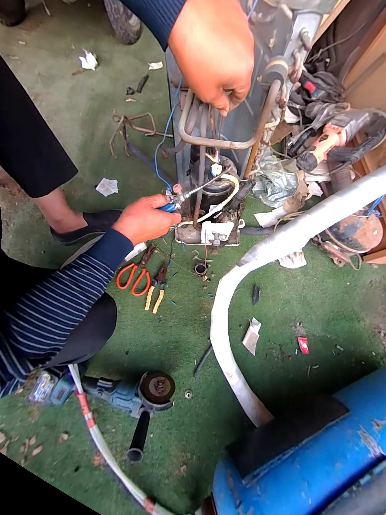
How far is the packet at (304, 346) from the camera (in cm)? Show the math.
Edges: (301, 336), (305, 354)
True size across the line of sight ≈ 6.1 cm
Apparent size = √((305 - 301)² + (354 - 336)²) = 18 px
Focal length ≈ 170 px
Depth = focal length · true size / apparent size = 170 · 6.1 / 18 = 57.6 cm
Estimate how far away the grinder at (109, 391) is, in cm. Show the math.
Edges: (36, 377), (145, 443)
True size across the line of sight ≈ 32.1 cm
Apparent size = √((145 - 36)² + (443 - 377)²) = 127 px
Depth = focal length · true size / apparent size = 170 · 32.1 / 127 = 43.0 cm
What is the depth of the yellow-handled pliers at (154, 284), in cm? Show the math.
Edges: (164, 263), (148, 310)
True size across the line of sight ≈ 17.8 cm
Apparent size = √((164 - 148)² + (310 - 263)²) = 50 px
Depth = focal length · true size / apparent size = 170 · 17.8 / 50 = 60.5 cm
